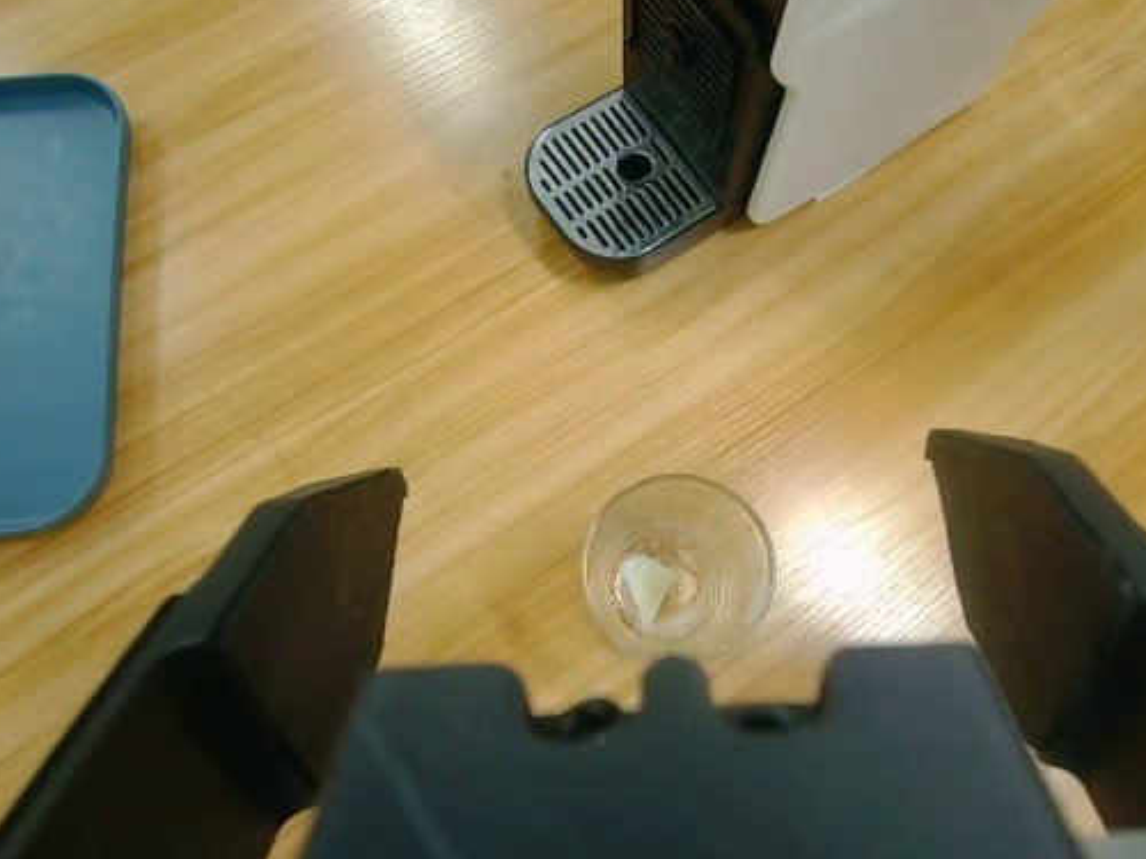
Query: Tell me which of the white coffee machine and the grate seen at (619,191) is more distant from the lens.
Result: The grate
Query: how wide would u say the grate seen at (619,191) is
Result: 2.9 inches
